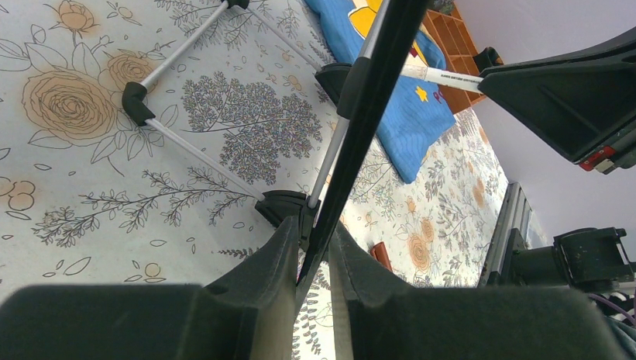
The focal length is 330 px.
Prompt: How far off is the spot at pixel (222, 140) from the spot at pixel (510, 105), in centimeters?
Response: It's about 20.0 centimeters.

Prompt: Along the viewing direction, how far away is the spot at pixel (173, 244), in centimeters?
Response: Maybe 18.1 centimeters.

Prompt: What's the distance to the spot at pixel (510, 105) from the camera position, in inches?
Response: Around 9.0 inches.

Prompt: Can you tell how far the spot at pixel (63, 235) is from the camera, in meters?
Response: It's roughly 0.148 meters from the lens.

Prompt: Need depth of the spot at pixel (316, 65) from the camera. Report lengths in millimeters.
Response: The camera is 337 millimeters from the spot at pixel (316, 65).

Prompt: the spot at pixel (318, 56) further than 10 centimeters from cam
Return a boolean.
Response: true

